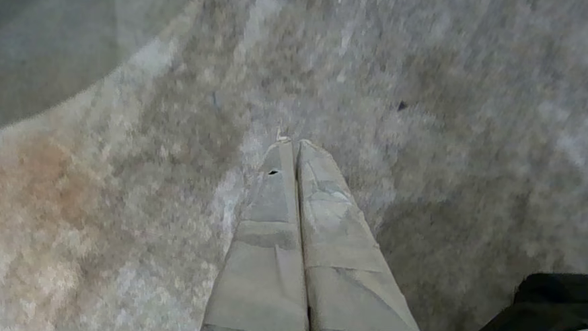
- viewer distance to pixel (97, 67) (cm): 56.8
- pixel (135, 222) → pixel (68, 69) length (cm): 22.7
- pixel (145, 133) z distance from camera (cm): 56.6
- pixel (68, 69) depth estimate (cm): 56.6
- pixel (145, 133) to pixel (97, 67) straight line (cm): 11.2
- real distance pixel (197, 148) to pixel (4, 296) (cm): 32.9
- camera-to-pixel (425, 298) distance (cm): 57.2
